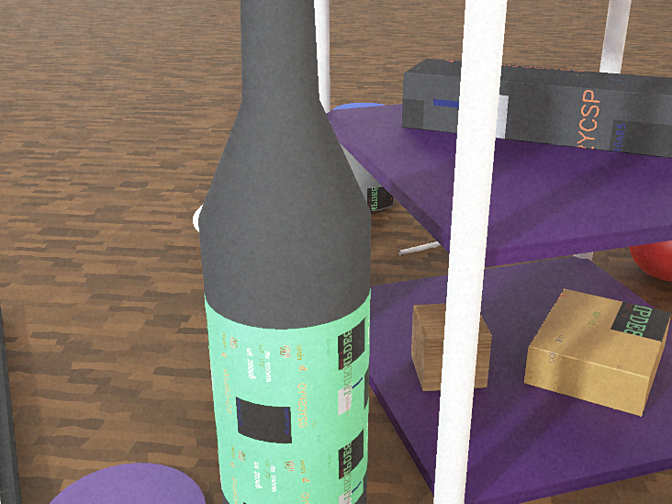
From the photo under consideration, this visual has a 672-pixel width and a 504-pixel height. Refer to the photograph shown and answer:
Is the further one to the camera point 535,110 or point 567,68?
point 567,68

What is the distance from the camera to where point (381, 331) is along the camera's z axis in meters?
0.59

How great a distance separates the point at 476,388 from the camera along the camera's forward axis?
528 mm

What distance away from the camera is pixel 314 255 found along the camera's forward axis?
31.5 cm

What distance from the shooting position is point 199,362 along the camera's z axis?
0.57m

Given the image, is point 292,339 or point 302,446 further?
point 302,446

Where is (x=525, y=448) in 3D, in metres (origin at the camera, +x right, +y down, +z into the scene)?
(0.114, 0.118, 0.473)

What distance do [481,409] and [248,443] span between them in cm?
20.1

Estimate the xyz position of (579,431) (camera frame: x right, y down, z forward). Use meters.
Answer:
(0.151, 0.111, 0.488)

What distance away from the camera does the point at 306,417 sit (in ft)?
1.14

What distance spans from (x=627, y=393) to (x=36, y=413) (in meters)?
0.39

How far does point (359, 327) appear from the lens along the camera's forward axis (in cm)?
34.8

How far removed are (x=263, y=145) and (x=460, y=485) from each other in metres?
0.22

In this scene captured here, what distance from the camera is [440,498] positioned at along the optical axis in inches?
16.49

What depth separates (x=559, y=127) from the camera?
0.50 meters

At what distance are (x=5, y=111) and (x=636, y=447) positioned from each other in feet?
3.46
